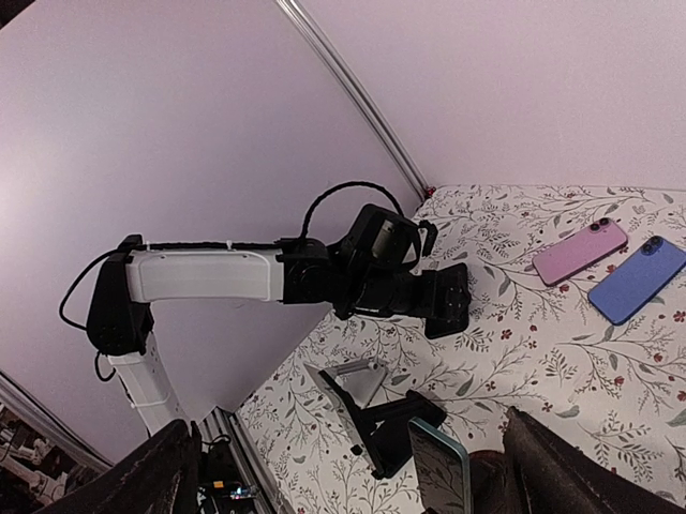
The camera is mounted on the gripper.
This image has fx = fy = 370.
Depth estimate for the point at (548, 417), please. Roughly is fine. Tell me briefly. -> About 334 mm.
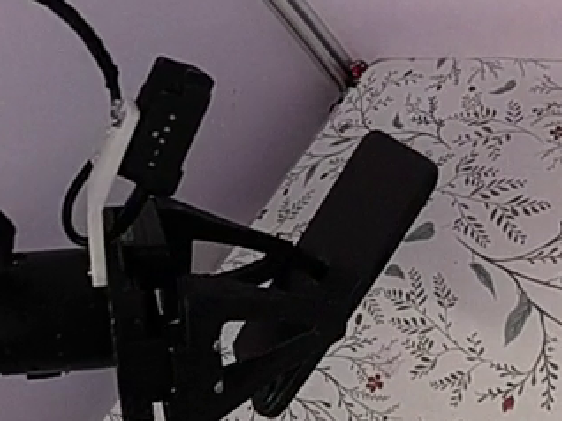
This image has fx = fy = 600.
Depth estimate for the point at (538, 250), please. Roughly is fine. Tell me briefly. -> About 406 mm.
